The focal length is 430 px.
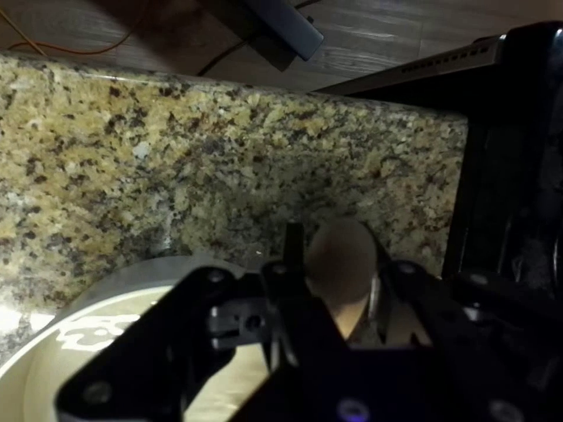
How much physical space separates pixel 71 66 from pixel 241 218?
163 millimetres

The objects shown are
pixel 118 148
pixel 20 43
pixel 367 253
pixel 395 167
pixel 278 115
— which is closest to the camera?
pixel 367 253

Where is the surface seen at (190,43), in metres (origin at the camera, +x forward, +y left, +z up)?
(1.070, 0.229, 0.424)

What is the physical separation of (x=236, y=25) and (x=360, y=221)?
2.920ft

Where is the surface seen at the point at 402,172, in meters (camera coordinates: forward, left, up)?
(0.362, -0.099, 0.032)

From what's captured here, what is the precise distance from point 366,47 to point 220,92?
964mm

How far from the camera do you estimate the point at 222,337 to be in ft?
0.388

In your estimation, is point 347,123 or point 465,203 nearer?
point 347,123

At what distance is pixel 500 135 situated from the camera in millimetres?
347

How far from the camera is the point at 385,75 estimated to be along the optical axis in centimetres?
52.9

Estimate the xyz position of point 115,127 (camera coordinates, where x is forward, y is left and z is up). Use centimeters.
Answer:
(30.2, 11.9, 6.0)

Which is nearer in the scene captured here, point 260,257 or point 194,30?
point 260,257

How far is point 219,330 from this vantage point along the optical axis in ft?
0.361

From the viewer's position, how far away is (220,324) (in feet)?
0.355

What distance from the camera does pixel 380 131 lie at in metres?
0.351

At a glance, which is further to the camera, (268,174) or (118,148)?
(268,174)

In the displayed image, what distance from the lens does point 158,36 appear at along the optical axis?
1.050 meters

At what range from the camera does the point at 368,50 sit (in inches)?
46.26

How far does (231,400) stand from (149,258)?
0.424 feet

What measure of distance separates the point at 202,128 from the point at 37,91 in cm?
11.5

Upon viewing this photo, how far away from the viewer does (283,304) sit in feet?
0.344

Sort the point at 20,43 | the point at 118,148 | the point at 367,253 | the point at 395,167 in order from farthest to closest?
1. the point at 20,43
2. the point at 395,167
3. the point at 118,148
4. the point at 367,253

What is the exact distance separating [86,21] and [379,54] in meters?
0.753
